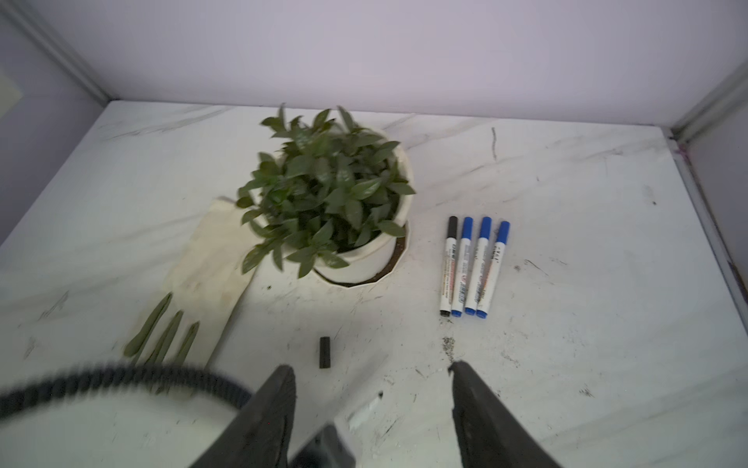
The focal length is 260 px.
Of the statements the black cap seen at (453,218) is nearer or the potted plant is nearer, regarding closeness to the lens, which one holds? The potted plant is nearer
A gripper heading camera-left to come level with the black cap seen at (453,218) halts here. Which error is this, stopped short or overshot? Overshot
Should the photographer's focus distance for the potted plant be set nearer or farther compared with that for the black cap seen at (453,218)? Nearer
